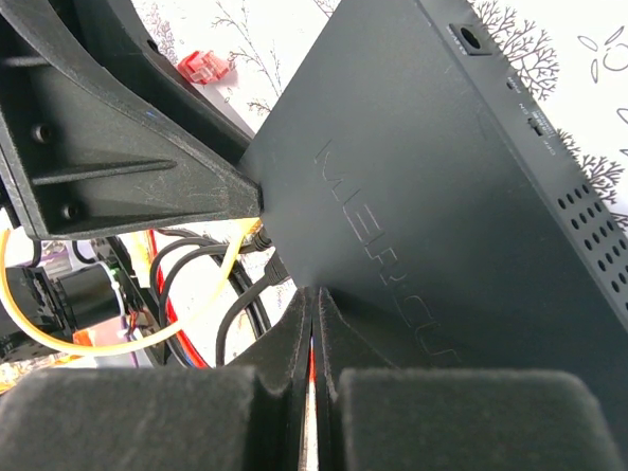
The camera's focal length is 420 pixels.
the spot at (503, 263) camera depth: 95 millimeters
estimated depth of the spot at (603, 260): 87 millimeters
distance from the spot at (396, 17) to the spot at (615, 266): 75 millimeters
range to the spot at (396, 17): 98 millimeters
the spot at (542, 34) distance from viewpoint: 99 millimeters
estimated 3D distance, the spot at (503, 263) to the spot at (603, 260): 20 millimeters
